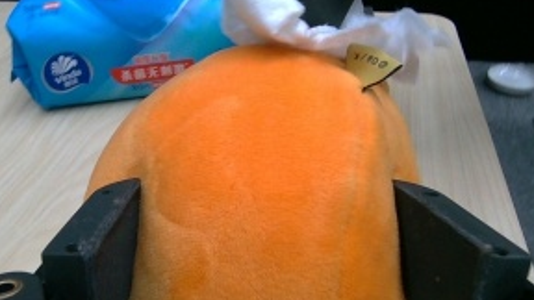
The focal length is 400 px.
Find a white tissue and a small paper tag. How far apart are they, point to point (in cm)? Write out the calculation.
White tissue: pixel (262, 15), depth ≈ 10.1 cm
Small paper tag: pixel (371, 63), depth ≈ 10.9 cm
Difference in the image plane ≈ 3.2 cm
Depth difference = 10.9 − 10.1 = 0.8 cm
Distance = √(difference in the image plane² + depth difference²) = √(3.2² + 0.8²) = 3.3 cm
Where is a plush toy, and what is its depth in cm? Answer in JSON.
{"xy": [264, 147], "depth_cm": 8.3}
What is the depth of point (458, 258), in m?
0.071
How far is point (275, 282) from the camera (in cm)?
7.3
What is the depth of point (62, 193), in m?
0.247
